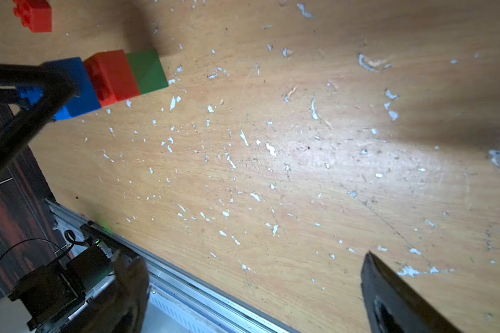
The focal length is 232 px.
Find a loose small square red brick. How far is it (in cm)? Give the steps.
Position in the image: (33, 9)
Edge pixels: (13, 10), (51, 10)
Size in the image = 51 - 13 = 38 px
Real size ≈ 4.4 cm
Distance from the camera = focal length * real size / size in the image = 232 * 4.4 / 38 = 26.9 cm
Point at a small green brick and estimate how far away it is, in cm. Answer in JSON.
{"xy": [147, 71], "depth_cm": 19.4}
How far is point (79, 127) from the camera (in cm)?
35.0
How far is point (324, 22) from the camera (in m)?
0.13
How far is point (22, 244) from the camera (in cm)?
62.2
